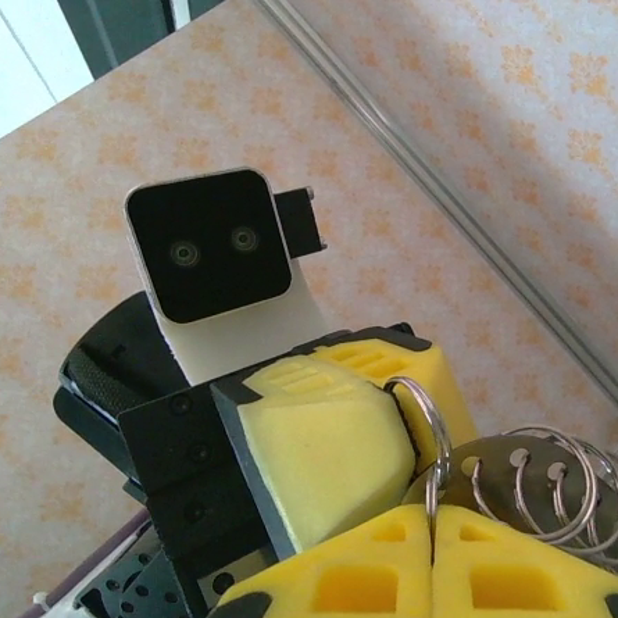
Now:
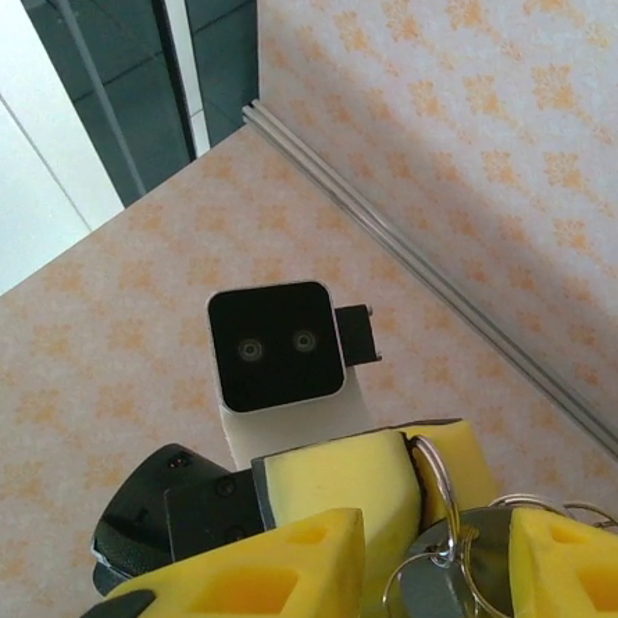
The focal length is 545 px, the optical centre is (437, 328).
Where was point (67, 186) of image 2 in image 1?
[28, 48]
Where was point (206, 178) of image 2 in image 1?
[195, 49]
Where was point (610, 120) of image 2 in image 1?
out of view
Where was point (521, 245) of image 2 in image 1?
[530, 155]
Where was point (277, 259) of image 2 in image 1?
[269, 147]
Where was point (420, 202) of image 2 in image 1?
[427, 98]
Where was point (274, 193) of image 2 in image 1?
[269, 74]
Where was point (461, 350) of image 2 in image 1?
[455, 261]
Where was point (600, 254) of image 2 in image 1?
[613, 171]
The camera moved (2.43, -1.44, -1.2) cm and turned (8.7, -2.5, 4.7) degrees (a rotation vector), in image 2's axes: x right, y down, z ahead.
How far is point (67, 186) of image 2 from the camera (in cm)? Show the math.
Match in image 1: (28, 48)
Lens distortion: small
Corrected for the turn = (28, 48) rotated by (-8.7, 2.5, -4.7) degrees = (69, 182)
Parallax in y = 182 - 186 = -4 px, too small to triangulate
Estimated depth ≈ 234.4 cm
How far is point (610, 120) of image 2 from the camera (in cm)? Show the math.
Match in image 1: out of view, so can't triangulate
Estimated depth ≈ 52.8 cm
